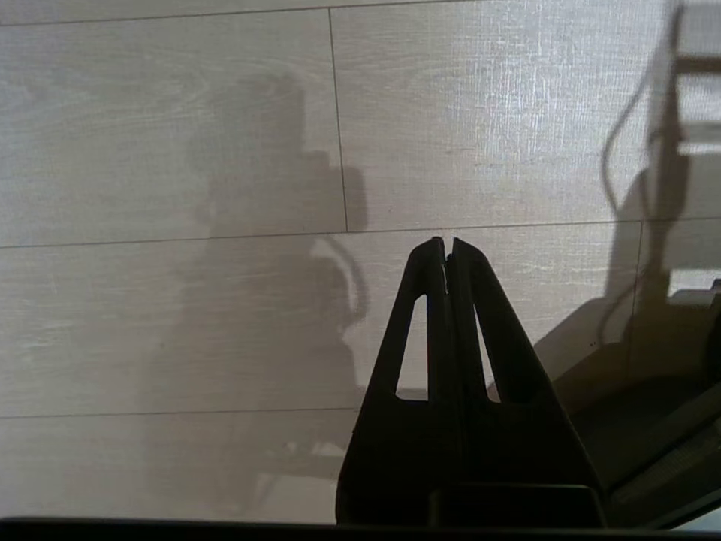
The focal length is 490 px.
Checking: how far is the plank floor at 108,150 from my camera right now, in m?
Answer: 0.48 meters
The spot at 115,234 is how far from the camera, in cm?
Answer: 51 centimeters
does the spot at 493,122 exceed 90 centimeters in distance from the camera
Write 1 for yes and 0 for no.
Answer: 0
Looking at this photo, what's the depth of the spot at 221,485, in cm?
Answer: 59 centimeters
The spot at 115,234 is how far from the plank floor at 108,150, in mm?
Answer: 82 millimeters
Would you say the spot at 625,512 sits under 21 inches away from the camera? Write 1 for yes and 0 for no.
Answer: 1
